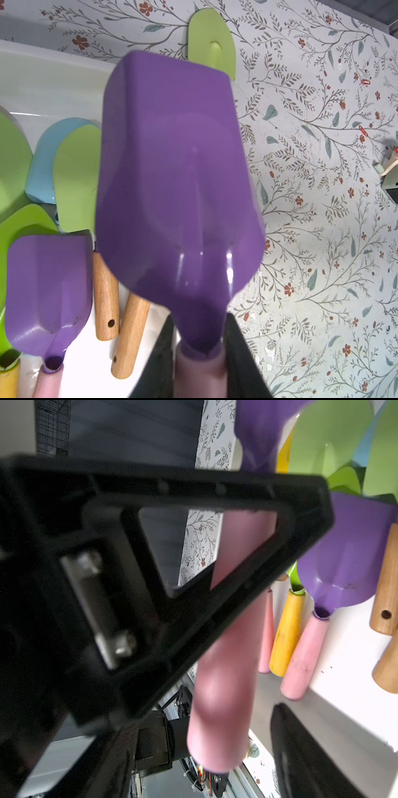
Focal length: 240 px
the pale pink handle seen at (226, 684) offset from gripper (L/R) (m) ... right: 0.006
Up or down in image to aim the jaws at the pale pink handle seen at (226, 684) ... up
